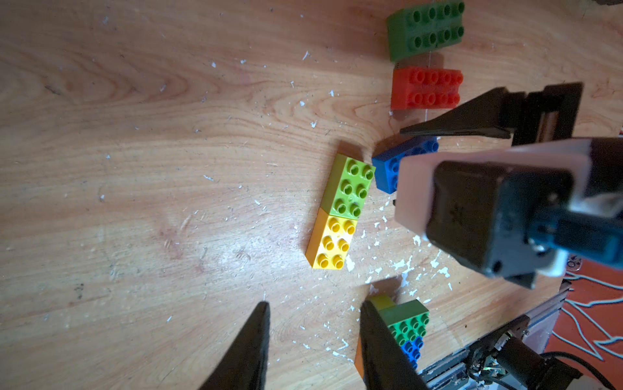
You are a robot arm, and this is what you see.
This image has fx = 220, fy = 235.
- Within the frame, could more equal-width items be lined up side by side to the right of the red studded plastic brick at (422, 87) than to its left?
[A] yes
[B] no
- [B]
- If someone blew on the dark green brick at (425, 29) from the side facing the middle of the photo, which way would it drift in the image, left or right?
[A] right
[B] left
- [A]
